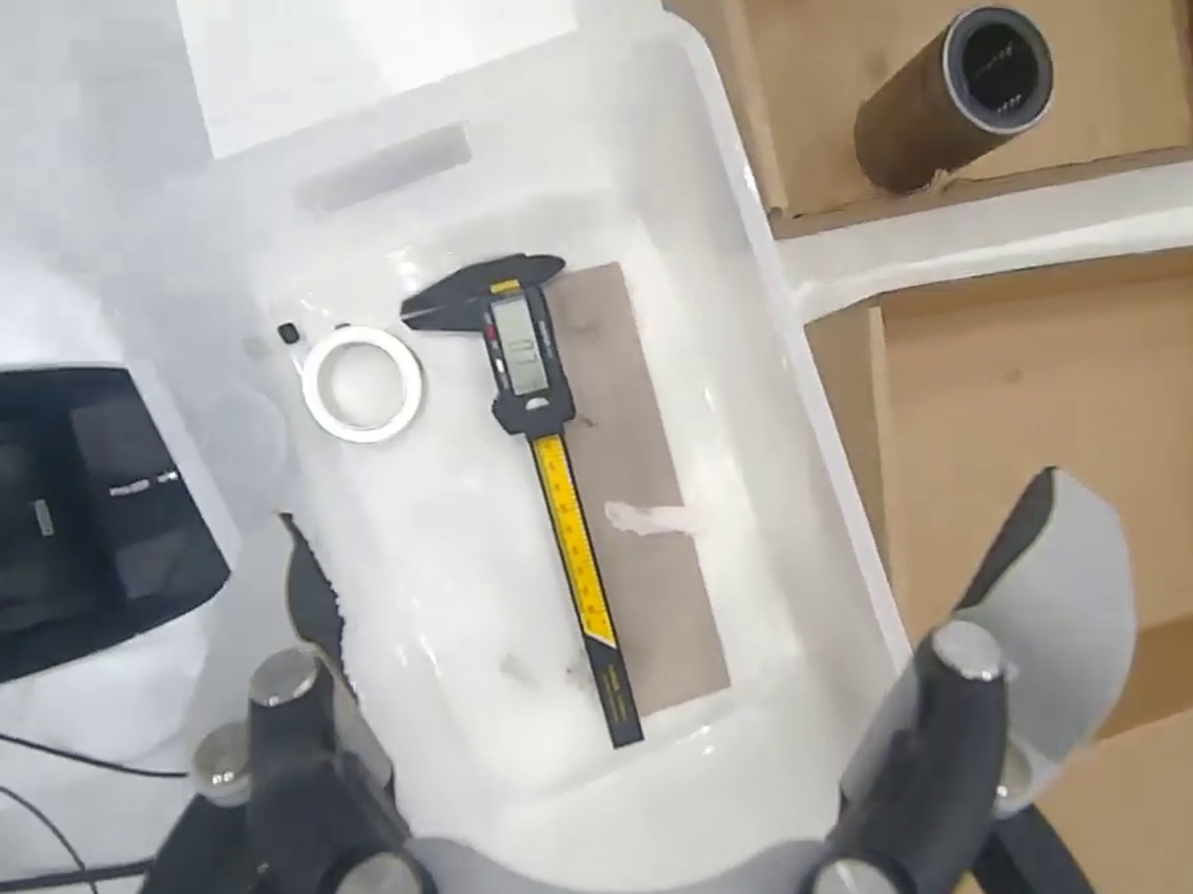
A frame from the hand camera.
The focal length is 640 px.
<question>Width of the dark metal cylinder seen at (957, 98) please.
1) 5.0 centimeters 2) 9.1 centimeters 3) 1.5 centimeters 4) 2.7 centimeters</question>
<answer>1) 5.0 centimeters</answer>
<question>please estimate depth for the digital caliper seen at (555, 470)
1) 28.7 centimeters 2) 10.1 centimeters 3) 17.1 centimeters 4) 6.0 centimeters</question>
<answer>1) 28.7 centimeters</answer>
<question>what's the real distance the digital caliper seen at (555, 470) to the dark metal cylinder seen at (957, 98)
1) 21.7 centimeters 2) 11.3 centimeters</question>
<answer>1) 21.7 centimeters</answer>
<question>What's the range from the camera to the dark metal cylinder seen at (957, 98)?
1) 37.3 centimeters 2) 23.2 centimeters</question>
<answer>2) 23.2 centimeters</answer>
